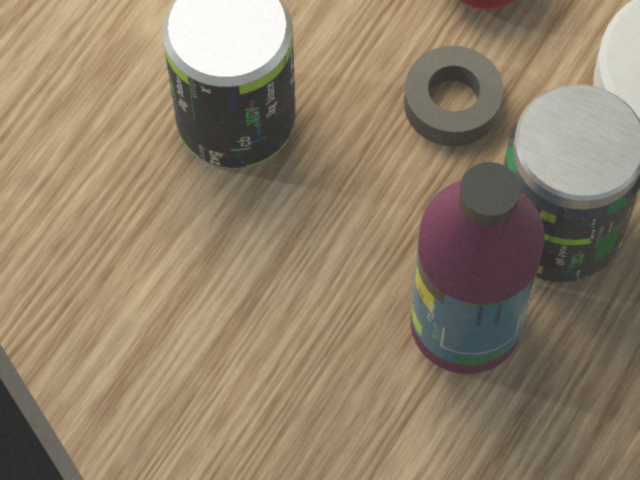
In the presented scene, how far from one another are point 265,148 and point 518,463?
0.24 m

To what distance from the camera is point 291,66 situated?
1061 mm

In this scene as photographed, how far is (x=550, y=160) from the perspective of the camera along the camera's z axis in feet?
3.28

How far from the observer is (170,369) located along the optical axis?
1069 millimetres

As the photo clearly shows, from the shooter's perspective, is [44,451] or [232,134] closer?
[44,451]

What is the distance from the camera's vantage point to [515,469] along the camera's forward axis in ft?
3.42

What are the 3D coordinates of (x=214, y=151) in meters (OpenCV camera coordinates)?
(-0.063, -0.053, 1.101)

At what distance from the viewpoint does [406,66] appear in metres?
1.15

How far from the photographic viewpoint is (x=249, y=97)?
1042 mm

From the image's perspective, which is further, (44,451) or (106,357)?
(106,357)

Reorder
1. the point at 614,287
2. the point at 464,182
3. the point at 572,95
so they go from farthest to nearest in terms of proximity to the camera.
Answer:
the point at 614,287, the point at 572,95, the point at 464,182

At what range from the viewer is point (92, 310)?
1.08m

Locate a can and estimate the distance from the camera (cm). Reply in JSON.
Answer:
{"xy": [231, 78], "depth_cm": 102.4}

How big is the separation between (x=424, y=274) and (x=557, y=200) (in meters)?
0.09

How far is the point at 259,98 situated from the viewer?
41.26 inches

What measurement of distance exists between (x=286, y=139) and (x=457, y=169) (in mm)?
106

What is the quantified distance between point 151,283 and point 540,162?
24.8 cm

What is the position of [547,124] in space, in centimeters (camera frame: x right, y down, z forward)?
(12.5, -6.3, 100.8)
